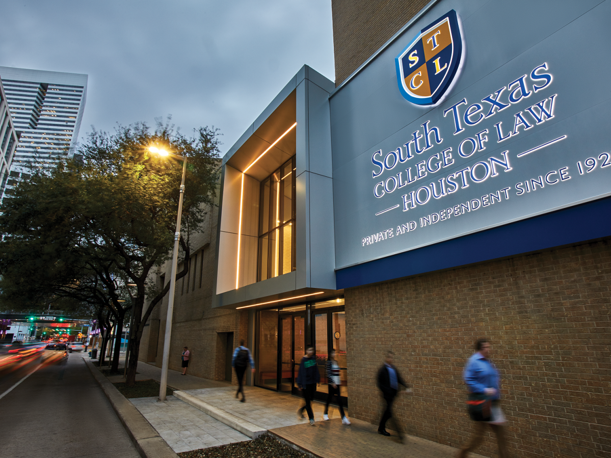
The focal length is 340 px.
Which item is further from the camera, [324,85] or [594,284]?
[324,85]

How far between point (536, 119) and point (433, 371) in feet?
16.1

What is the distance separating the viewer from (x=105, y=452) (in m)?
6.16

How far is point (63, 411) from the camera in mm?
9677

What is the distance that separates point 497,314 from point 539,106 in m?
3.61

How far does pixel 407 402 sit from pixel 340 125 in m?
7.75

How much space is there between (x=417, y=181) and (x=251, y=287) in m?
7.18

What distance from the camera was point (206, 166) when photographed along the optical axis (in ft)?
57.8

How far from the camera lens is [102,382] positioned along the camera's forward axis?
1524cm

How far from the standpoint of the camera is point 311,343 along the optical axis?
1114 centimetres

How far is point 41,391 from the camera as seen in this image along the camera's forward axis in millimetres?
13403

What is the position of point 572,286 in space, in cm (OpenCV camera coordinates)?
(395, 85, 498)

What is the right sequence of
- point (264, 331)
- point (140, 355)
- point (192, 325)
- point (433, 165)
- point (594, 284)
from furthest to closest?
point (140, 355), point (192, 325), point (264, 331), point (433, 165), point (594, 284)

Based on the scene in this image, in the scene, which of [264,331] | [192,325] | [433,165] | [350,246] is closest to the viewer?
[433,165]

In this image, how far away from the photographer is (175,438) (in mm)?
6751

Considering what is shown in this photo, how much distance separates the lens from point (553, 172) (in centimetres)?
537

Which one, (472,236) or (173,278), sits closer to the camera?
(472,236)

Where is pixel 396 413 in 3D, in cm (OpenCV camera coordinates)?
(193, 392, 714)

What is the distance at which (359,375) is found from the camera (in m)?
8.27

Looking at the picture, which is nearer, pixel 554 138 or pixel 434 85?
pixel 554 138

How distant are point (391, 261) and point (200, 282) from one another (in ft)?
47.8

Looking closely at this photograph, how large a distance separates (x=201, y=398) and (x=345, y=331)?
5.39 meters

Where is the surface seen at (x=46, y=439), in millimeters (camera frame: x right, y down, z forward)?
(-5296, 4306, 6897)
